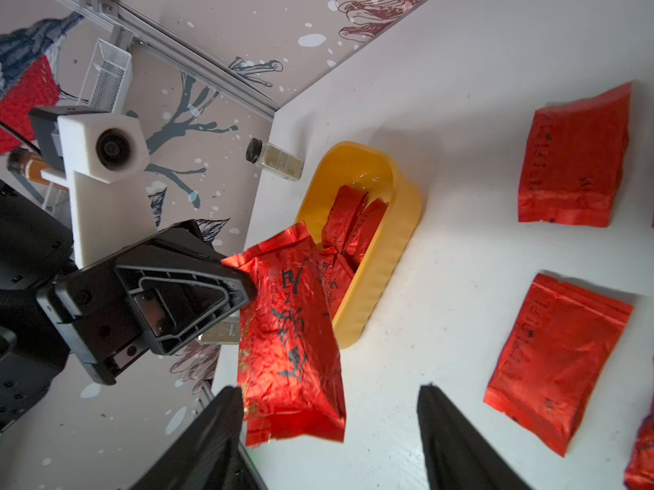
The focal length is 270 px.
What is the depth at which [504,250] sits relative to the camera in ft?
0.80

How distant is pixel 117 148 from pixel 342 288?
0.800 feet

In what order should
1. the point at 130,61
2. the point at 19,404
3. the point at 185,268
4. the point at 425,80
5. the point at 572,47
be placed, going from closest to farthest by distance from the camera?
the point at 185,268, the point at 19,404, the point at 572,47, the point at 425,80, the point at 130,61

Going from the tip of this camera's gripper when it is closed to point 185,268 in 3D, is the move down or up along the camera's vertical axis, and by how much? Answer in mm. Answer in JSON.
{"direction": "up", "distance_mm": 37}

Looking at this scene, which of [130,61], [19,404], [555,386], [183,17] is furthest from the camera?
[183,17]

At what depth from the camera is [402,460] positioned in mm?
274

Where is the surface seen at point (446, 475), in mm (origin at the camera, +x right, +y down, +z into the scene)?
(33, 59, 76)

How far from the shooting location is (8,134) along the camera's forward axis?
51.9 cm

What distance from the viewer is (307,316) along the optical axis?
133 mm

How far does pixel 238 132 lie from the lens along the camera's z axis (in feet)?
2.51

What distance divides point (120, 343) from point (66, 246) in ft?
0.30

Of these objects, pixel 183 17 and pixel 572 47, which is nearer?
pixel 572 47

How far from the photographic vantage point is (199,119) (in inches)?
27.82

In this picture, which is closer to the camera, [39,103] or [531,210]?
[531,210]

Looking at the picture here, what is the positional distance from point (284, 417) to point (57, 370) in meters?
0.20

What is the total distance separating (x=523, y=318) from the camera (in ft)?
0.70

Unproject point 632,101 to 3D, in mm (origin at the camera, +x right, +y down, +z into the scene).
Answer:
(222, -97, 198)

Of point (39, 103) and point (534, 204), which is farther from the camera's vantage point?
point (39, 103)

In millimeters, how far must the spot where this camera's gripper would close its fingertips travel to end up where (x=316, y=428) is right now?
46

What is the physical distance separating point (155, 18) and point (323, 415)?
0.81 metres

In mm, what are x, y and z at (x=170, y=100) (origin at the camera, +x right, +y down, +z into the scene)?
(-381, -329, 666)

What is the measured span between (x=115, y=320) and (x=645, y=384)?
0.33 meters

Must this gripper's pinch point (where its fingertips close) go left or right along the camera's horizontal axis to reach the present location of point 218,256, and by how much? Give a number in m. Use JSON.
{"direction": "left", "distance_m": 0.067}

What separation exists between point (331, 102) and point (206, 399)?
2.378 feet

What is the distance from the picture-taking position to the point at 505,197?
253 mm

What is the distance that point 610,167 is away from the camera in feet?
0.61

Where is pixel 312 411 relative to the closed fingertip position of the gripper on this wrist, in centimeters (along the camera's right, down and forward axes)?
(-0.7, 2.3, 3.4)
